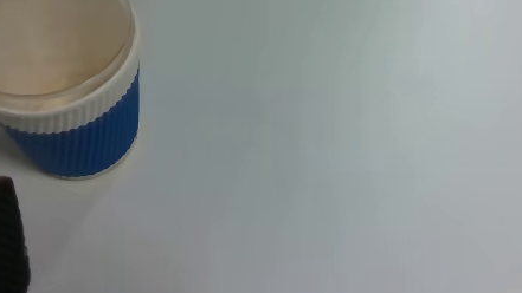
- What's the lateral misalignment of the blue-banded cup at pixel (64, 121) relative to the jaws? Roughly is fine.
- Roughly 4 inches to the left for the blue-banded cup at pixel (64, 121).
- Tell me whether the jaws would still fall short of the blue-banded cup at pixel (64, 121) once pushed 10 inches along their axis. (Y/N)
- N
